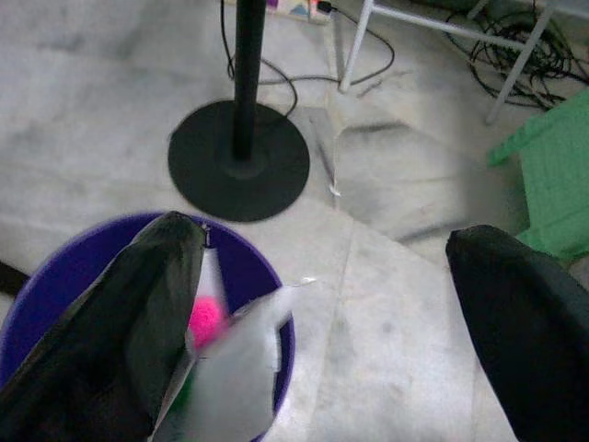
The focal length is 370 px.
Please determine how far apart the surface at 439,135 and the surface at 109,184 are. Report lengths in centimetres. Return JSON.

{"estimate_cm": 75.1}

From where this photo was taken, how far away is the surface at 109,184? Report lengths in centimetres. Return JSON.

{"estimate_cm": 71.5}

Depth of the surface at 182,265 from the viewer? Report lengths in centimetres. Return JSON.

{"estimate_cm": 8.2}

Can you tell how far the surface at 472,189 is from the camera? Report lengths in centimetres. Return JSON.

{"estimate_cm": 88.0}

